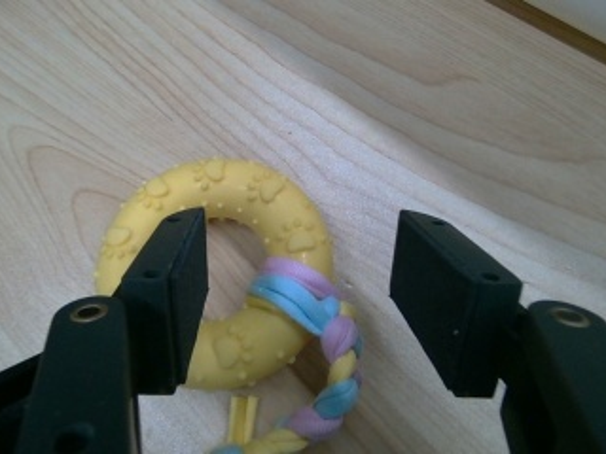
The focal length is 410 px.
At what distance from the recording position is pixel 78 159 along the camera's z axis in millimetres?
146

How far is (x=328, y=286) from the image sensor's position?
0.11m

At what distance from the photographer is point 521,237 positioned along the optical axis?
0.438 ft

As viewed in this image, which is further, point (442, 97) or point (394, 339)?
point (442, 97)

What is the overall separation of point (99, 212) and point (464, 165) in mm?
126

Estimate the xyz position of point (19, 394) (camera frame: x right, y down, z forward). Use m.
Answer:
(-0.044, 0.026, 0.059)

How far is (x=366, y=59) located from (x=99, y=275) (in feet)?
0.40

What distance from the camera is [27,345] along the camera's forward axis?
122 millimetres

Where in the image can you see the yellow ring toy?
[226, 186]

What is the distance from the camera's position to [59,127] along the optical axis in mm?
152

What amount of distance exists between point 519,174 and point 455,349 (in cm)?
8.7

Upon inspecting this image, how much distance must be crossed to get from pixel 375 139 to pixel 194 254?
0.09 metres

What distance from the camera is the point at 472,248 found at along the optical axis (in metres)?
0.08

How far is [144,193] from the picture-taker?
0.390 ft

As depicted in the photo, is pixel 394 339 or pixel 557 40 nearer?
pixel 394 339

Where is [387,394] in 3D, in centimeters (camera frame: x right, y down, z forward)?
(2.3, 4.7, 11.7)

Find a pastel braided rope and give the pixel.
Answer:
[311,301]

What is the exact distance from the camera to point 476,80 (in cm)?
15.5

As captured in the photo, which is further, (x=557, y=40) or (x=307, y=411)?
(x=557, y=40)
